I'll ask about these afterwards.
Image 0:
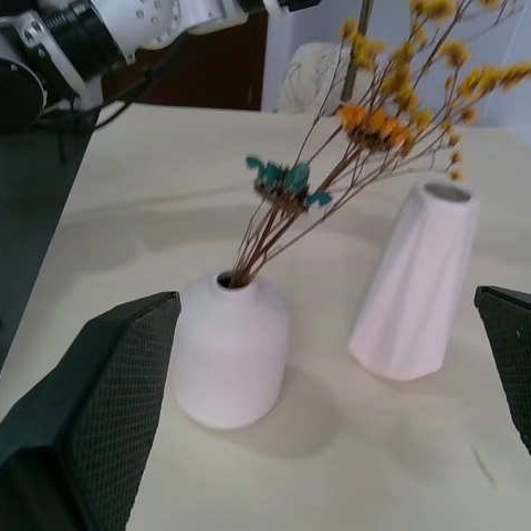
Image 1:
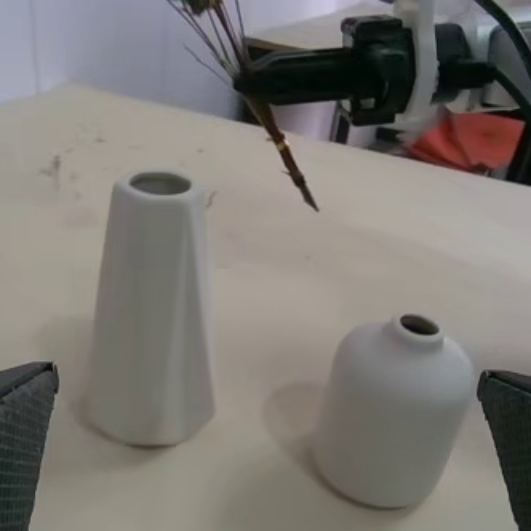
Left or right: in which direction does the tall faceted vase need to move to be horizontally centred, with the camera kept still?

right

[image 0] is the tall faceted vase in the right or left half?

right

